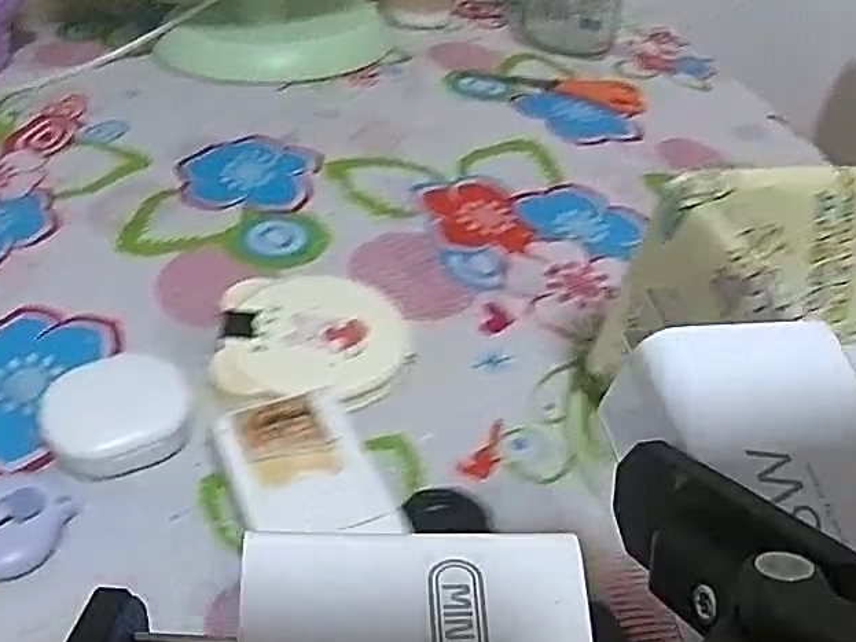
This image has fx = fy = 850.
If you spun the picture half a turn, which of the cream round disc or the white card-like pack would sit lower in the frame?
the cream round disc

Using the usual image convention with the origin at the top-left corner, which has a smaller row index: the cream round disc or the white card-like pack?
the cream round disc

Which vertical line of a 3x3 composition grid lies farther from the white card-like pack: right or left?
right

